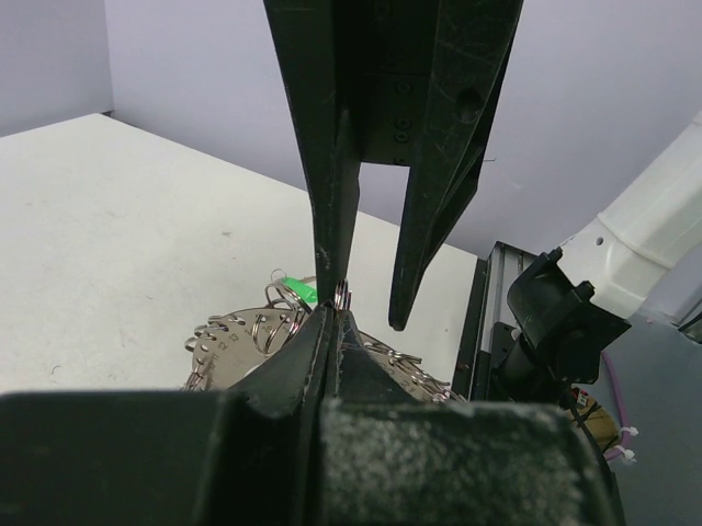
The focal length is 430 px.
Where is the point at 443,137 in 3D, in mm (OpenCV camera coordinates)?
(29, -40, 132)

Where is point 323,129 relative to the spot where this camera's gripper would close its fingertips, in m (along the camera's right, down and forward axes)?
(-0.003, -0.062, -0.010)

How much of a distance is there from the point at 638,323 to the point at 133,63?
903mm

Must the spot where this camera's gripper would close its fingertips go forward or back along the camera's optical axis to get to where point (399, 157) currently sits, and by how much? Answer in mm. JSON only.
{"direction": "forward", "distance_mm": 39}

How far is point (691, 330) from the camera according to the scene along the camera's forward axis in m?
0.60

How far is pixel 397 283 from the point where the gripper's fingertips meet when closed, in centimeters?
2.5

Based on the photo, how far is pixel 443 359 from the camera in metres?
0.46

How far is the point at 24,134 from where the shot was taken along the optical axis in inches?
24.92

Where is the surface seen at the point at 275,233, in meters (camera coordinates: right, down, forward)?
(-0.097, -0.045, 0.576)

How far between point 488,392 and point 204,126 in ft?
2.06

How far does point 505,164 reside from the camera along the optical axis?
0.62m

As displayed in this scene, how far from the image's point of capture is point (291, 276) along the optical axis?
51.3cm

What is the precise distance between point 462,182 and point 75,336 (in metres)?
0.36

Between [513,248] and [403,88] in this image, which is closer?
[403,88]

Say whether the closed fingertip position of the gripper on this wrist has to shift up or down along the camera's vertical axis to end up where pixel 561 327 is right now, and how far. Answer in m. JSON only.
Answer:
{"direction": "down", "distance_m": 0.030}

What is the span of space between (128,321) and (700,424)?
0.61m

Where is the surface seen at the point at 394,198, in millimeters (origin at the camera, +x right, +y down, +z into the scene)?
(74, -112, 699)

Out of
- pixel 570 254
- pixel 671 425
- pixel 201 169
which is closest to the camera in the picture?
pixel 570 254

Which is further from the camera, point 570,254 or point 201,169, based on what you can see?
point 201,169

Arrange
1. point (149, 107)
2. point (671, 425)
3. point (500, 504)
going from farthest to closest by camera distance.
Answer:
1. point (149, 107)
2. point (671, 425)
3. point (500, 504)

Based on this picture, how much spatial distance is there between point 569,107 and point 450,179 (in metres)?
0.53

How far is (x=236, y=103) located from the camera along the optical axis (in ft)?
2.32

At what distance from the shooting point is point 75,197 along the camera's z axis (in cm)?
53.9

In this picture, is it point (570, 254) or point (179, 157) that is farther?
point (179, 157)

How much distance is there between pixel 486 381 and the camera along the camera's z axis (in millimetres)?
441

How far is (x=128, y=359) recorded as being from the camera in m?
0.37

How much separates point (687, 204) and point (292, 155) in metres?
0.56
